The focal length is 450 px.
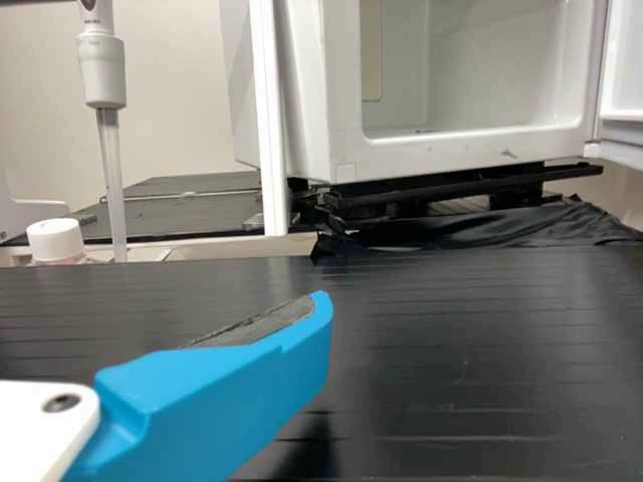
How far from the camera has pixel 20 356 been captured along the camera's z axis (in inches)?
8.67

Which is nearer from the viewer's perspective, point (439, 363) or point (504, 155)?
point (439, 363)

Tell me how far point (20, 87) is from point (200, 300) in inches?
42.15

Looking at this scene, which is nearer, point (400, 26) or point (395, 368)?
point (395, 368)

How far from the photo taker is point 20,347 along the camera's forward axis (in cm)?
22.9

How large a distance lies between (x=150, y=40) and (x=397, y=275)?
968 mm

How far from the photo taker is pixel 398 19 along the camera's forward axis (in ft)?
2.13

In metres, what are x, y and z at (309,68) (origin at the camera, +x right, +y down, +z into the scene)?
(-0.009, -0.139, 0.366)

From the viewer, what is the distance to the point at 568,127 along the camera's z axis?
46.6cm

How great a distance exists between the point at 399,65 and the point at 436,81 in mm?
59

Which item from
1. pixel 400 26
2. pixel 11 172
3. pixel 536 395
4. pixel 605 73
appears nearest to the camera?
pixel 536 395

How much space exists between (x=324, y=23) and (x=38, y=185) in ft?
3.40

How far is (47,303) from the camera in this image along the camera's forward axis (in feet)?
0.92

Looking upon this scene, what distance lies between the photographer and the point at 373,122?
687 millimetres

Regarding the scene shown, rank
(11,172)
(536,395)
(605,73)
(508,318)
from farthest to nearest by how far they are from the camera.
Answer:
1. (11,172)
2. (605,73)
3. (508,318)
4. (536,395)

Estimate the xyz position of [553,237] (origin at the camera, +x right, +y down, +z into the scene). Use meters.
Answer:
(0.195, -0.003, 0.383)

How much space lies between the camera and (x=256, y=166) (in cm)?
54.6

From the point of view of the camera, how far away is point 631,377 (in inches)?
7.05

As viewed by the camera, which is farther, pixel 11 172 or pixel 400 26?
pixel 11 172

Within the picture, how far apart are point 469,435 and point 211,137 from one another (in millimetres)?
1024

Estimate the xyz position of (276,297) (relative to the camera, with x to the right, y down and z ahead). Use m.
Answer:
(-0.027, 0.034, 0.271)

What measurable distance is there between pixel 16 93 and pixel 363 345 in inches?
46.48

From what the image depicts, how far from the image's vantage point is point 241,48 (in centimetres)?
52.1
